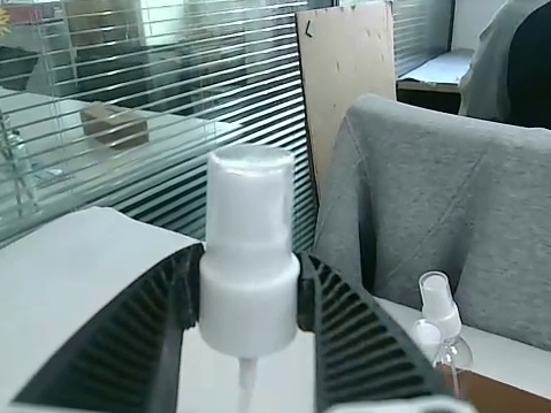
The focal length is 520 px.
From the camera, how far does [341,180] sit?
0.59 metres

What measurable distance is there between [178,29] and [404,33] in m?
1.01

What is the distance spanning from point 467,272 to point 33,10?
0.66 meters

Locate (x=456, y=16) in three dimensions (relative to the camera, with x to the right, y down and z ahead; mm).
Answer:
(712, -749, 2041)

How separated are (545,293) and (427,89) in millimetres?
1133

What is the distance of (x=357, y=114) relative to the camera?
55.8cm

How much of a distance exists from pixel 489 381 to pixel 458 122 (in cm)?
22.9

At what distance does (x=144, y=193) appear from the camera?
37.34 inches

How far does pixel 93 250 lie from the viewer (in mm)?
687

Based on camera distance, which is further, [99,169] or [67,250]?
[99,169]

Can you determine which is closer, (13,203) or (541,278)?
(541,278)

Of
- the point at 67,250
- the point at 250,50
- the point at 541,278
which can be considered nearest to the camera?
the point at 541,278

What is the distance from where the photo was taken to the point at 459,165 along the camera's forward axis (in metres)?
0.48

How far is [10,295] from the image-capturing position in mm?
598

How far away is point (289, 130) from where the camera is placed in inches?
49.01

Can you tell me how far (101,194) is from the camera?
880mm

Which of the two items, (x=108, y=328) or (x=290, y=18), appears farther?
(x=290, y=18)

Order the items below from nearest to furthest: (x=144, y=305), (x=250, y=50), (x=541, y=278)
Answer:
(x=144, y=305), (x=541, y=278), (x=250, y=50)

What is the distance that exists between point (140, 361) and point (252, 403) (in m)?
0.37

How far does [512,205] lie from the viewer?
0.45 metres

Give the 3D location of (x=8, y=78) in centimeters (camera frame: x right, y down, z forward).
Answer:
(-37.5, -17.9, 71.7)

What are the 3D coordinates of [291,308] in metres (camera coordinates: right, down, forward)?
(0.004, 0.026, 0.130)

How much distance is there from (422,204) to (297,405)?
23.0 centimetres
